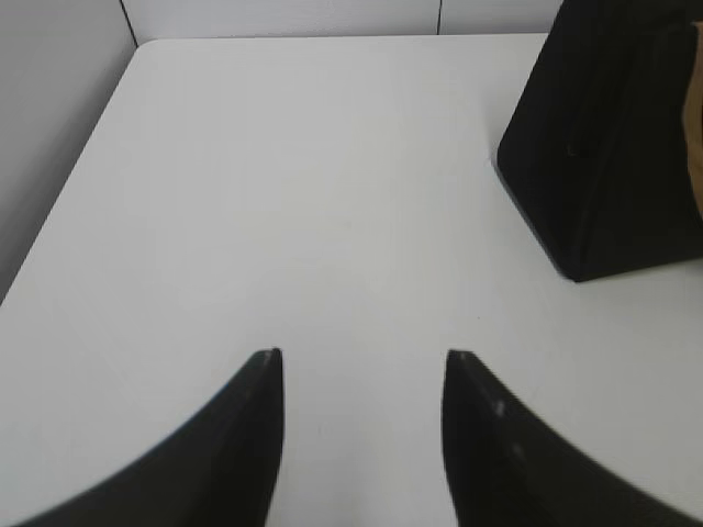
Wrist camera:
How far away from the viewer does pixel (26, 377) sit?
Its depth is about 354 mm.
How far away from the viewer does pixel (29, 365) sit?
Its depth is about 360 mm.
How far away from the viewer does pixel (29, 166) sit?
Its depth is about 468 mm.
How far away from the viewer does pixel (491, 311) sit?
Its depth is about 387 mm.
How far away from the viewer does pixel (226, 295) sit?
Its depth is about 397 mm.
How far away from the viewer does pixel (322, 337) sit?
Its depth is about 373 mm.
